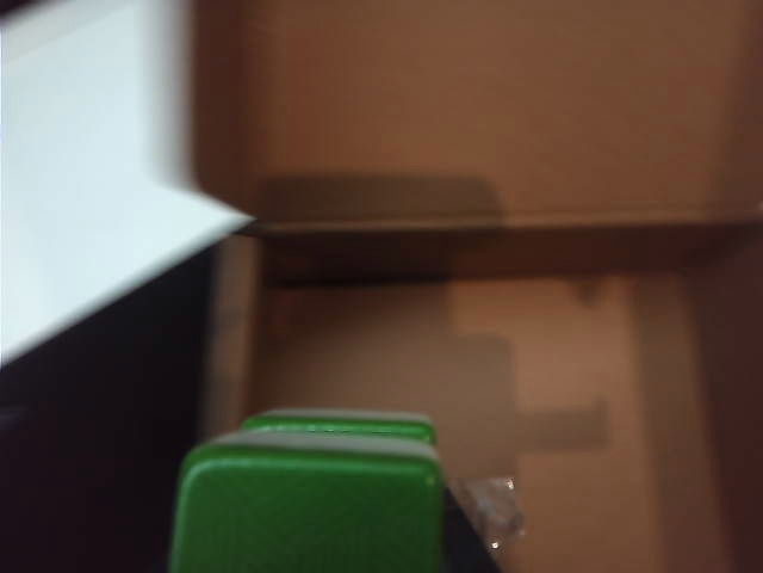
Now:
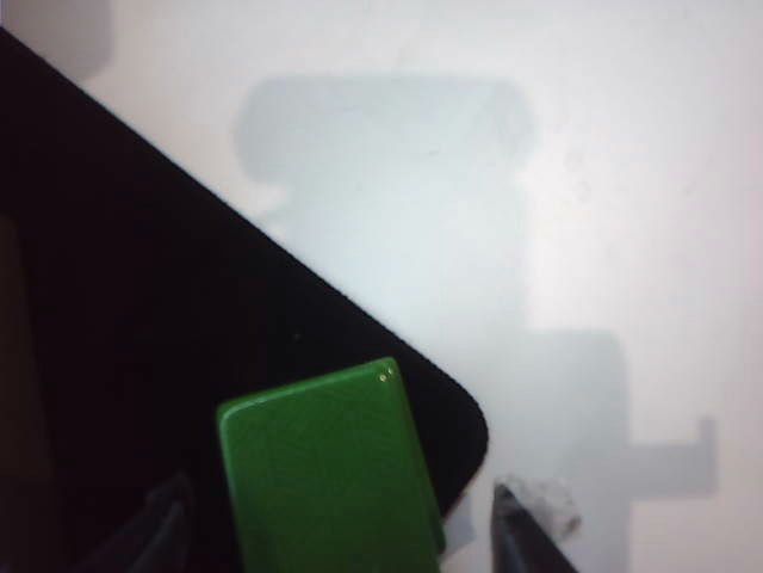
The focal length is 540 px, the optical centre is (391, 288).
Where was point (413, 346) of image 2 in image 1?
out of view
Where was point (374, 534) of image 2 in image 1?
out of view
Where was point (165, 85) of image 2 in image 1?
out of view
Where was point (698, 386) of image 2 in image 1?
out of view
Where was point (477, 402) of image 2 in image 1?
out of view
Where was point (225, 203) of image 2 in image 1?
out of view
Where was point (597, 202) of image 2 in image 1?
out of view
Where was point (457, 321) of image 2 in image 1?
out of view
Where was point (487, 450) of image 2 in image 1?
out of view
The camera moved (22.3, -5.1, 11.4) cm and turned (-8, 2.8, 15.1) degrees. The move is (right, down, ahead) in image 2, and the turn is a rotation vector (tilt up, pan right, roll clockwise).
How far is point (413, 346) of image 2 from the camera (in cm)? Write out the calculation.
Same point in image 1: out of view, so can't triangulate
Depth by eye ≈ 14.7 cm
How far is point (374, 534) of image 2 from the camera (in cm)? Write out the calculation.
Same point in image 1: out of view, so can't triangulate
Depth by eye ≈ 9.2 cm
